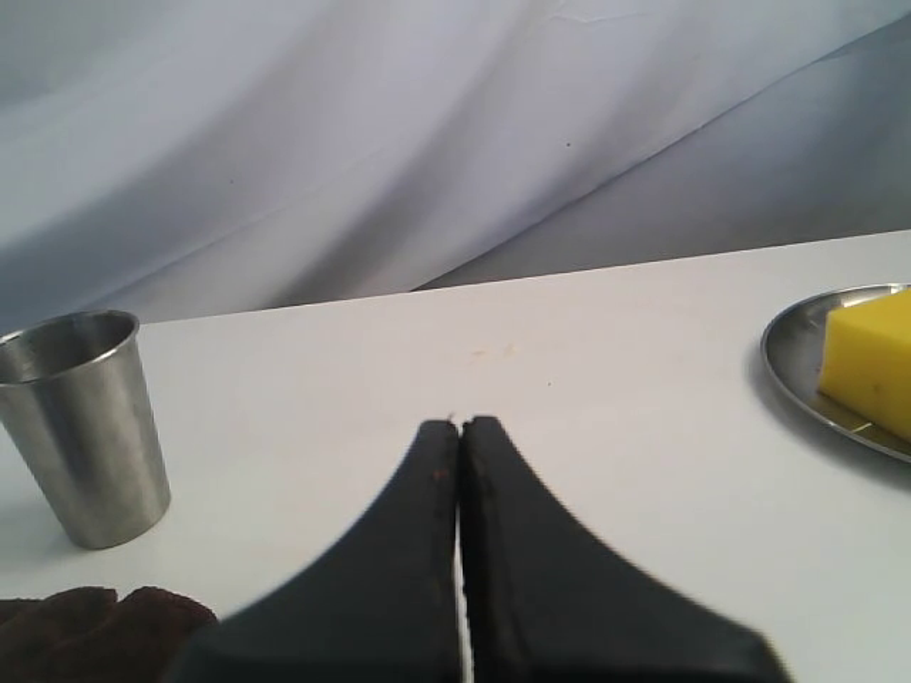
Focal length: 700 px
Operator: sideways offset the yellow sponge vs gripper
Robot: Right: 24.7 cm
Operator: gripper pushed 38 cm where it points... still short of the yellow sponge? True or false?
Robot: False
